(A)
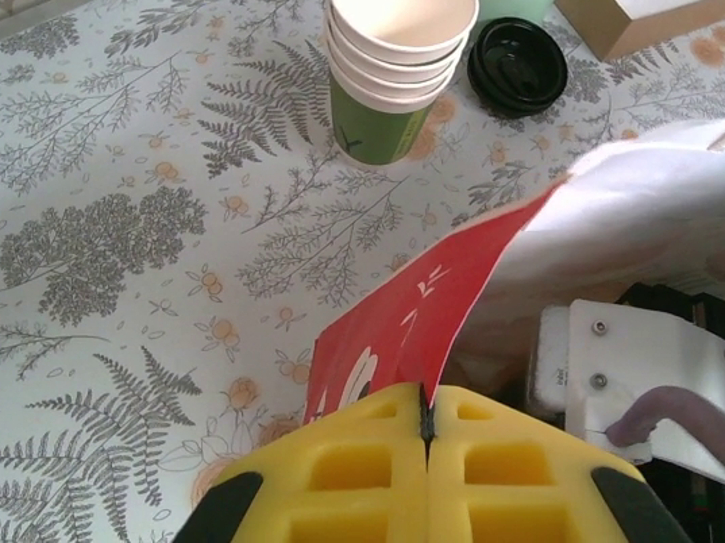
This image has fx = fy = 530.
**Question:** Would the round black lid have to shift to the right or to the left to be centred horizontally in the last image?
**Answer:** left

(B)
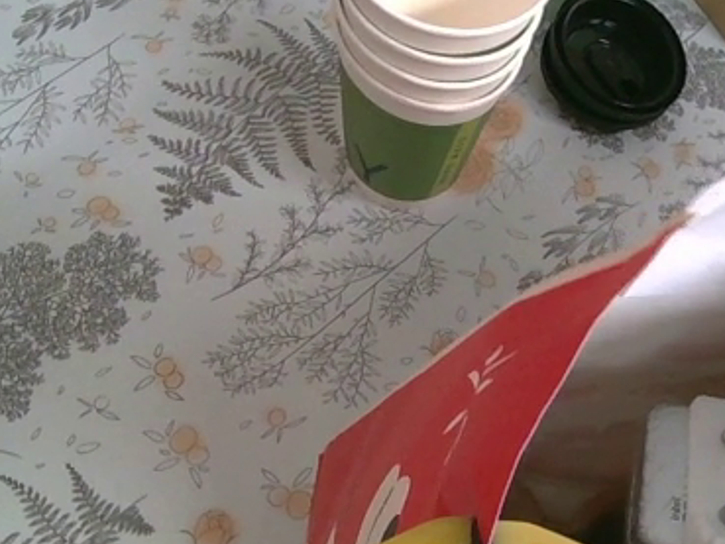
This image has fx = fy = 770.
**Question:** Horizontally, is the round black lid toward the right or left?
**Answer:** right

